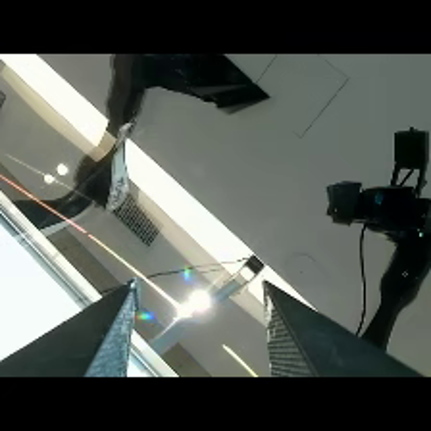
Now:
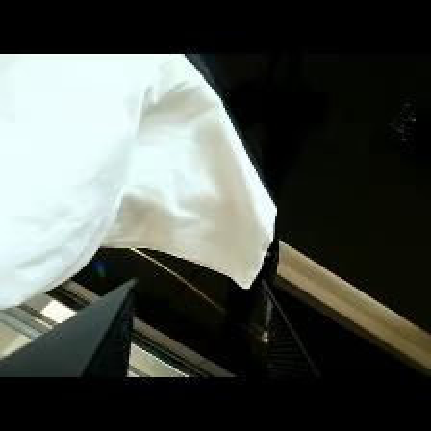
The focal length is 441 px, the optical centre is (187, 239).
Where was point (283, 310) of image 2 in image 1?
on the gripper
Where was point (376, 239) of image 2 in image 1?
out of view
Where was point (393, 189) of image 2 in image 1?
out of view
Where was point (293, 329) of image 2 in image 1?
on the gripper
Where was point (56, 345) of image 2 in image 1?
on the gripper
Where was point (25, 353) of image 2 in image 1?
on the gripper
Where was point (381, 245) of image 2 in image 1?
out of view
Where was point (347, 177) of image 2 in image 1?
out of view
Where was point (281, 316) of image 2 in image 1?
on the gripper
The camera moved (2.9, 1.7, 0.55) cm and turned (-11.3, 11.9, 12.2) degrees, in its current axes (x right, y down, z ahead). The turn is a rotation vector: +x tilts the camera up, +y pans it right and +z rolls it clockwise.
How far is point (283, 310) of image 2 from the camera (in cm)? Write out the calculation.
In image 1: it moves with the camera, so can't triangulate
Depth ≈ 14.1 cm
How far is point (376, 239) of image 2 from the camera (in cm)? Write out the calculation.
In image 1: out of view, so can't triangulate
Depth ≈ 36.5 cm
